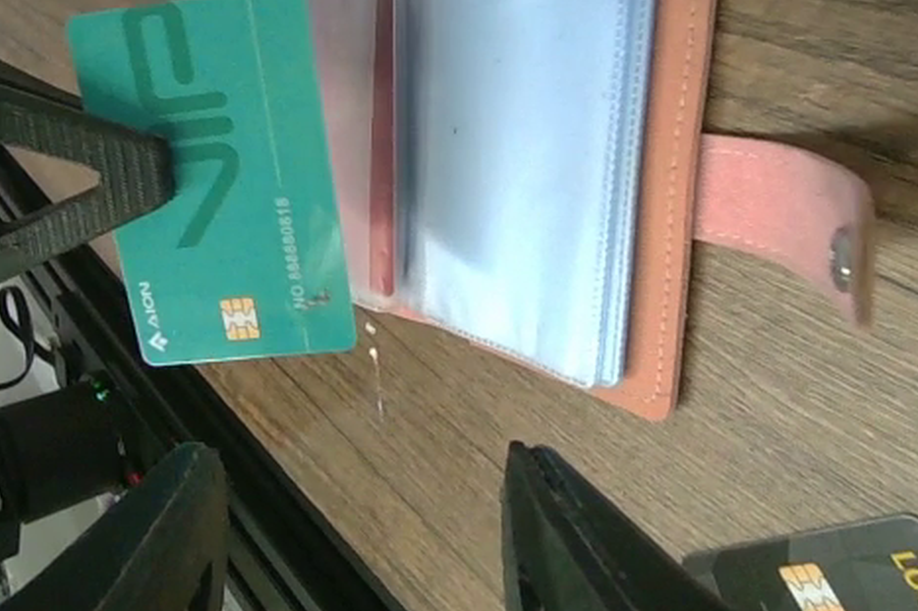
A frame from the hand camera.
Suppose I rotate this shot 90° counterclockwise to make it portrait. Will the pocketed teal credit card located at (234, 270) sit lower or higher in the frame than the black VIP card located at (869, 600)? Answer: Lower
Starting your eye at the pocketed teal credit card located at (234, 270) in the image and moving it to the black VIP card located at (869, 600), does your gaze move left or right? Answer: Right
